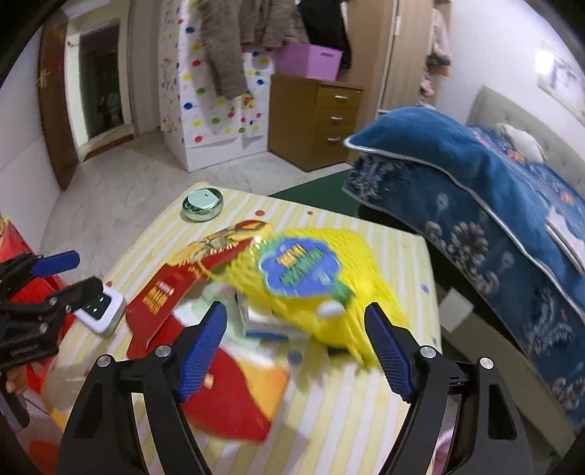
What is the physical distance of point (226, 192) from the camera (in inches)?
15.31

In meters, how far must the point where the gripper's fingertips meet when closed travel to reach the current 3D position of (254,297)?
0.06

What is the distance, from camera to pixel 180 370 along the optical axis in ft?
0.21

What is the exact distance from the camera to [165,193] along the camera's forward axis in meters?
1.12

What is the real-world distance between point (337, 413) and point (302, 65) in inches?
56.99

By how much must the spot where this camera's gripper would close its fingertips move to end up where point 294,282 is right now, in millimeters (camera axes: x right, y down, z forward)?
(-2, -11, 37)

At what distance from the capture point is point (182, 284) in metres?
0.20

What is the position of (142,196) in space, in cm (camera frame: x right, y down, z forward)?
(-91.2, -31.2, 109.7)

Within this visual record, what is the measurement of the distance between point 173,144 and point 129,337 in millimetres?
1667

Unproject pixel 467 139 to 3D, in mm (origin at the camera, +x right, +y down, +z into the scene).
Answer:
(320, -203, 291)

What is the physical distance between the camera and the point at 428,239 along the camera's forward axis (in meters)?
0.44

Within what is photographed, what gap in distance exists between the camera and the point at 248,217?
0.35 metres

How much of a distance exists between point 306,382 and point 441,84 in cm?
265.4

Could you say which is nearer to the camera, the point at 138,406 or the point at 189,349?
the point at 189,349

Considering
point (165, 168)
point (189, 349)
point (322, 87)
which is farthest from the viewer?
point (165, 168)

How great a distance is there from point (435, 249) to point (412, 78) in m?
1.55

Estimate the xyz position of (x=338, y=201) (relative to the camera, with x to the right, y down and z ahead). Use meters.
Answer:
(0.230, -0.253, 1.179)

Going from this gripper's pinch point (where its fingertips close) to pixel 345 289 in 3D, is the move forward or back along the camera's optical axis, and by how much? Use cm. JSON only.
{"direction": "forward", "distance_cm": 3.1}

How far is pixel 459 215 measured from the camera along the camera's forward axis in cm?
35.4

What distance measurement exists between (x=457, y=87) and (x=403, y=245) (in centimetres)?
237.9

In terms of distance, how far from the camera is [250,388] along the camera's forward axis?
0.14 meters

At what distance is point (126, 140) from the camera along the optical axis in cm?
195.9

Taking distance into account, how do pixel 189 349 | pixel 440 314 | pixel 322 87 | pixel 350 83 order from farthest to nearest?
pixel 350 83
pixel 322 87
pixel 440 314
pixel 189 349

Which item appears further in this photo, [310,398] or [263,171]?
[263,171]

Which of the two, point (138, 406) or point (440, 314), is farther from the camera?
point (440, 314)

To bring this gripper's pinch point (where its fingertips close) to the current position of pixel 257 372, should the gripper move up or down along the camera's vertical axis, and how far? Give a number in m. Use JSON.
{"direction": "down", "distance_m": 0.056}

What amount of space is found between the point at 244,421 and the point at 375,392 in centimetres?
12.7
